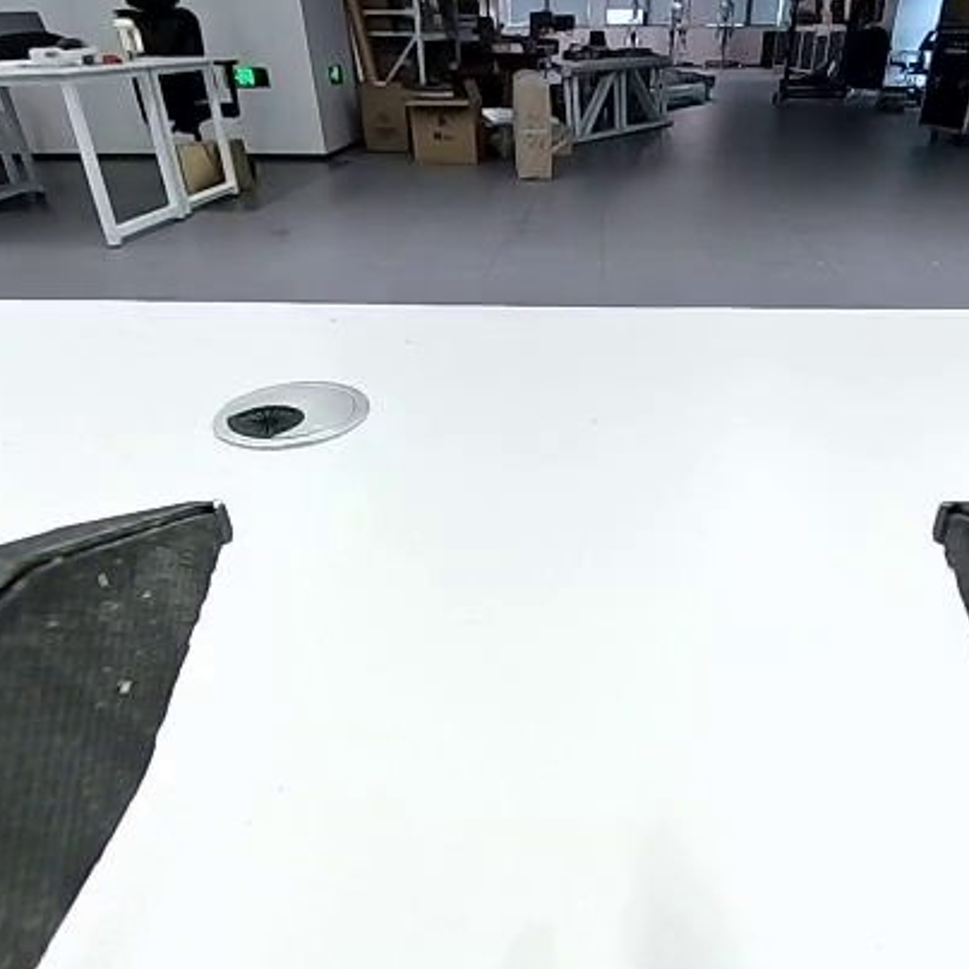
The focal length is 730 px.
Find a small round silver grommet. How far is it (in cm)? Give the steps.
Pixel: (291, 418)
Edge pixels: (213, 423), (368, 407)
Apparent size = √((368 - 213)² + (423 - 407)²) = 156 px
True size ≈ 7.9 cm
Depth = focal length × true size / apparent size = 730 × 7.9 / 156 = 37.0 cm
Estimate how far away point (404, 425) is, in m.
0.378
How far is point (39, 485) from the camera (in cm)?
33.8
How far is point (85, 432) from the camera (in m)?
0.376
